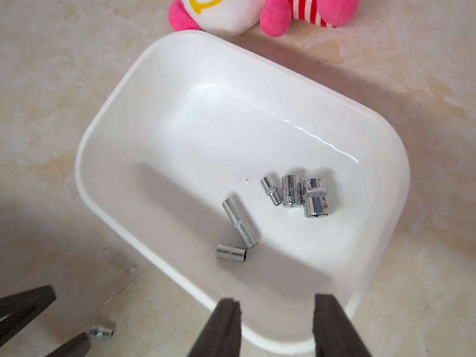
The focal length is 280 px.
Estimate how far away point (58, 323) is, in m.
0.265
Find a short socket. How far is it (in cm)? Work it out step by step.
Position in the image: (232, 252)
Edge pixels: (216, 250), (246, 255)
Apparent size = √((246 − 216)² + (255 − 250)²) = 30 px
Actual size ≈ 2.8 cm
Depth = focal length × actual size / apparent size = 280 × 2.8 / 30 = 26.1 cm
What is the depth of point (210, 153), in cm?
28.6
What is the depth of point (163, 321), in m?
0.250
